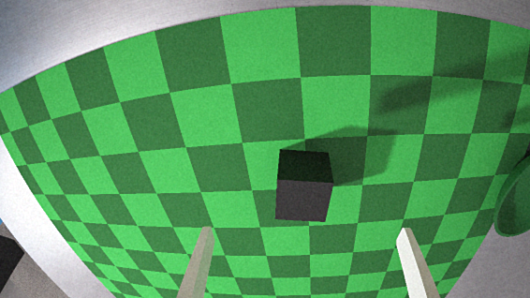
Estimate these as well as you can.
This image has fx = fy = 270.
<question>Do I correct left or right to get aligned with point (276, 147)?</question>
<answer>Left.</answer>
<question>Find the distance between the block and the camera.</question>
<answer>137mm.</answer>
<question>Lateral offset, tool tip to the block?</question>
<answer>Left: 1mm.</answer>
